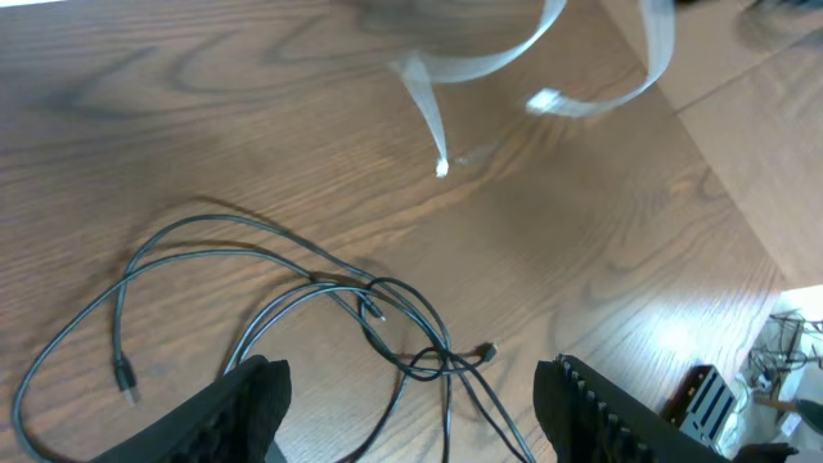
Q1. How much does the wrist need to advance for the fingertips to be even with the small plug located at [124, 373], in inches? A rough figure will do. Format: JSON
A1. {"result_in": 7}

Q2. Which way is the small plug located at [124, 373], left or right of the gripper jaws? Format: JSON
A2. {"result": "left"}

